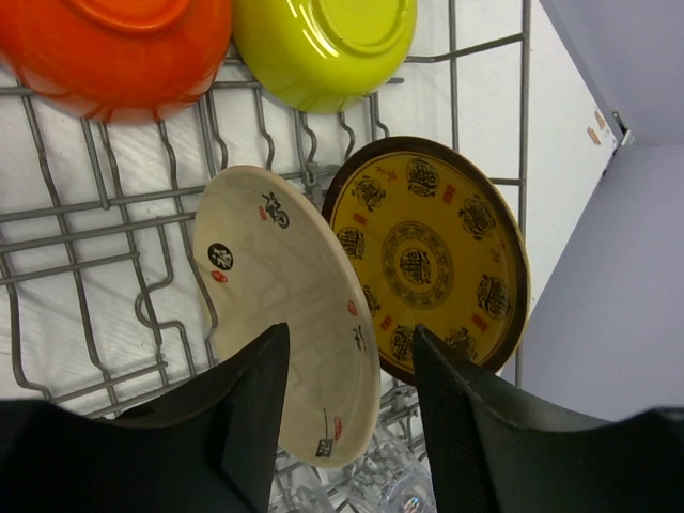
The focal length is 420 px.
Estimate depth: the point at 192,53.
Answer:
Around 182 mm.
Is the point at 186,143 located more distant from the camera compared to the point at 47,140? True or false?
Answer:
True.
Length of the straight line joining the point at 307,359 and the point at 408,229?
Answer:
Around 97 mm.
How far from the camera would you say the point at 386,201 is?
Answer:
Around 257 mm.
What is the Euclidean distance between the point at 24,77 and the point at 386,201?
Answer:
Around 185 mm.
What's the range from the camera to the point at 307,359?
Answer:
Around 213 mm.
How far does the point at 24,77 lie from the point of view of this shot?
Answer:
Around 178 mm.
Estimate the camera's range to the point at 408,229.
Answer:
Around 250 mm.
